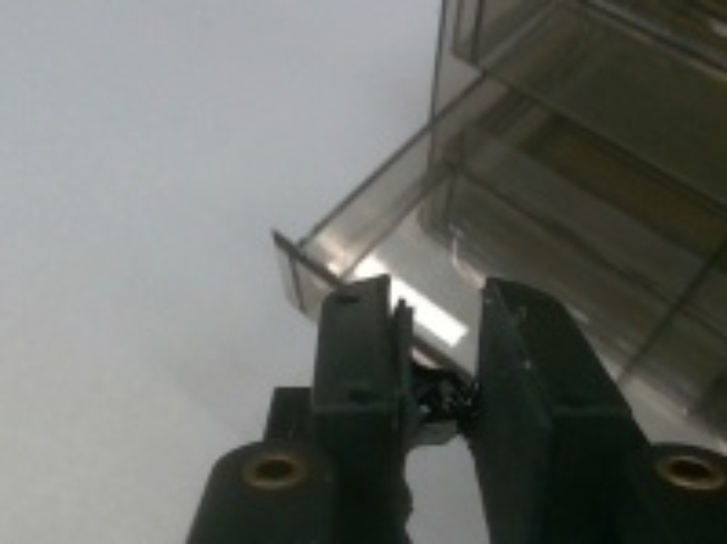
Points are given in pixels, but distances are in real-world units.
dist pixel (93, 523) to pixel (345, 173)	13.9 centimetres.
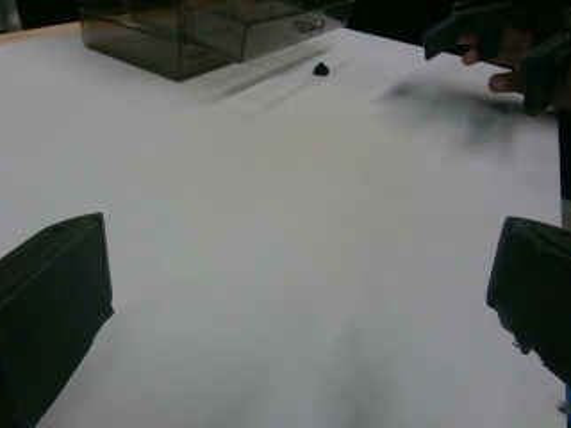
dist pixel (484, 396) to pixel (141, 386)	12.8 centimetres.
